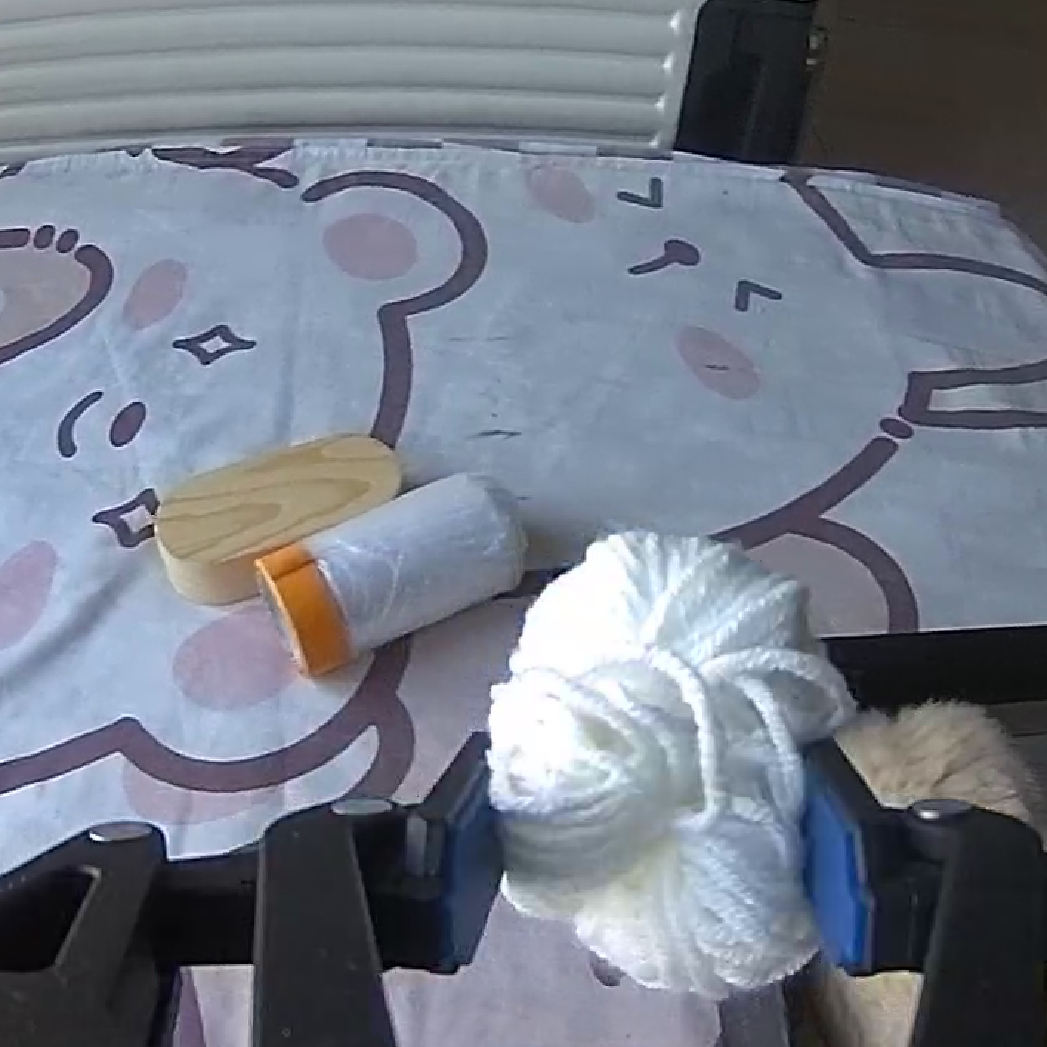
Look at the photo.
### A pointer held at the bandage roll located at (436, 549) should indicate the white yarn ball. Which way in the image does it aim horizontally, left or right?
right

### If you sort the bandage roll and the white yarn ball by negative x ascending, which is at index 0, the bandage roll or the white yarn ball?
the white yarn ball

